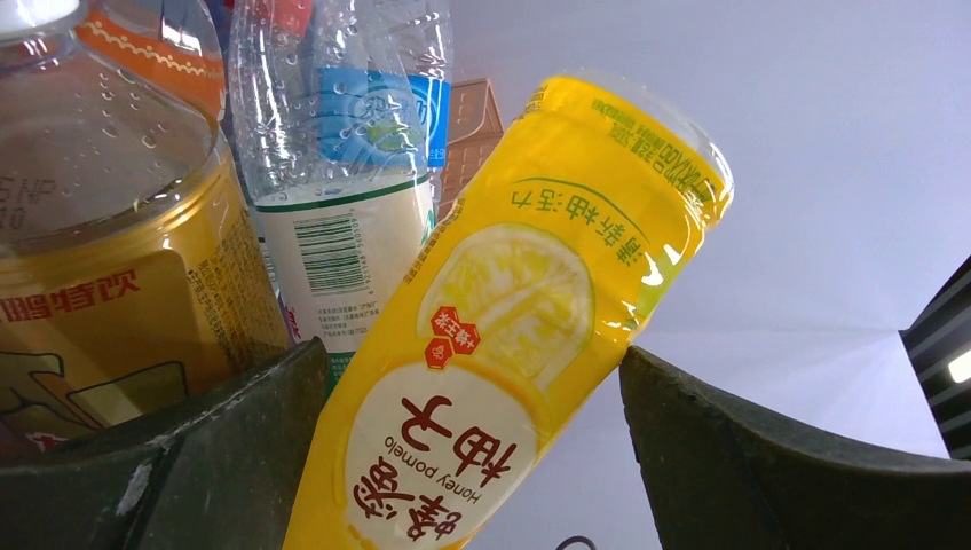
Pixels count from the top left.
How far is the yellow plastic juice bottle at x=591, y=203 from the end effector fingertips? Use a full sentence.
Answer:
The distance separating the yellow plastic juice bottle at x=591, y=203 from the fingertips is 5.9cm.
